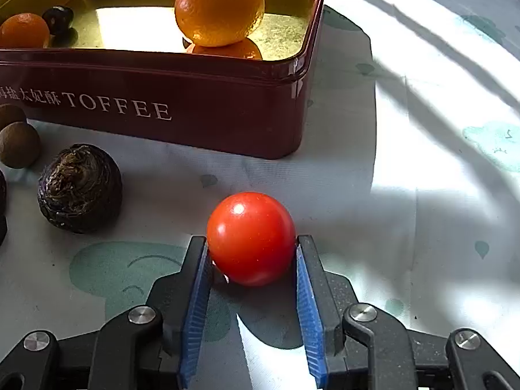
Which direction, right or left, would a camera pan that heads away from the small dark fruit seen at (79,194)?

Right

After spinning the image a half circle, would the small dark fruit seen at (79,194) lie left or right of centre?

Right

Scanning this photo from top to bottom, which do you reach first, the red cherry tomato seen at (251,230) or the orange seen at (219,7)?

The orange

